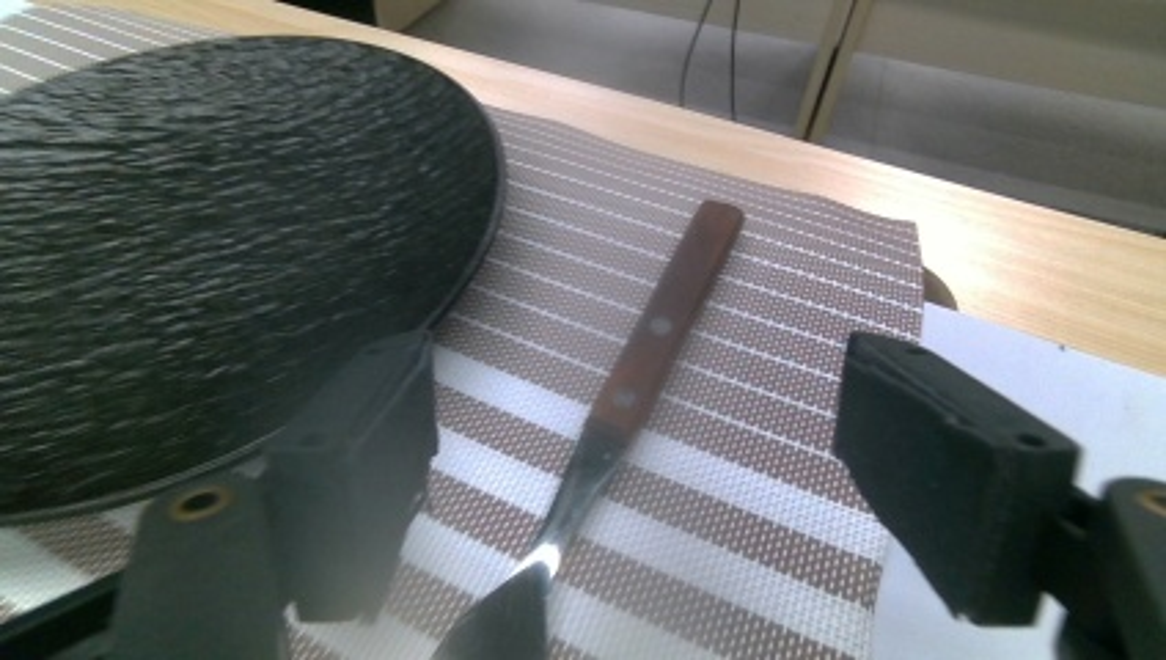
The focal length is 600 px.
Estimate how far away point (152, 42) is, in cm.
29.5
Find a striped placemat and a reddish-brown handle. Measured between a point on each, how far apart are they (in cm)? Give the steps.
Striped placemat: pixel (721, 562), depth ≈ 13.9 cm
Reddish-brown handle: pixel (620, 408), depth ≈ 15.8 cm
Difference in the image plane ≈ 4.0 cm
Depth difference = 15.8 - 13.9 = 1.9 cm
Distance = sqrt(difference in the image plane^2 + depth difference^2) = sqrt(4.0^2 + 1.9^2) = 4.4 cm
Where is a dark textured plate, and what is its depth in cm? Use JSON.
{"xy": [254, 185], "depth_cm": 21.1}
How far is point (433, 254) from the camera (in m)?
0.175
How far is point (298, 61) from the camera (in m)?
0.241
